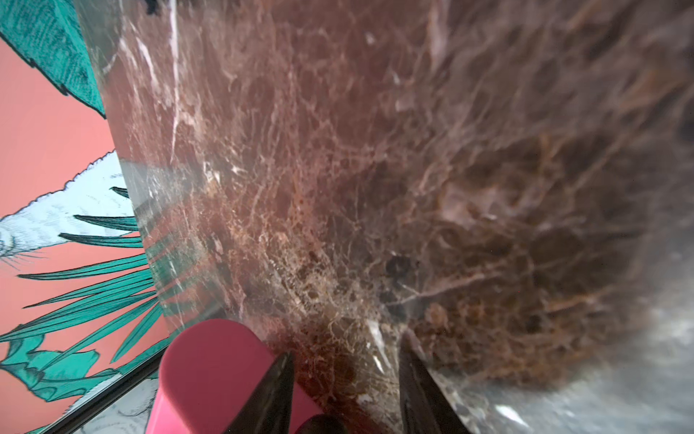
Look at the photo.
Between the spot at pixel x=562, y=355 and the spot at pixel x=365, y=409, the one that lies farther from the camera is the spot at pixel x=365, y=409.
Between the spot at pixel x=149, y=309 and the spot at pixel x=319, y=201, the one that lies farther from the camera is the spot at pixel x=149, y=309.
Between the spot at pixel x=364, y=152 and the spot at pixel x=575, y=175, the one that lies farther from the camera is the spot at pixel x=364, y=152.
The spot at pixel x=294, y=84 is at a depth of 8 cm.
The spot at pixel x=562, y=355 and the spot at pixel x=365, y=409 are 11 cm apart.
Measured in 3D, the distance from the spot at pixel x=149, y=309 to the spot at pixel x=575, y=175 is 67 cm.
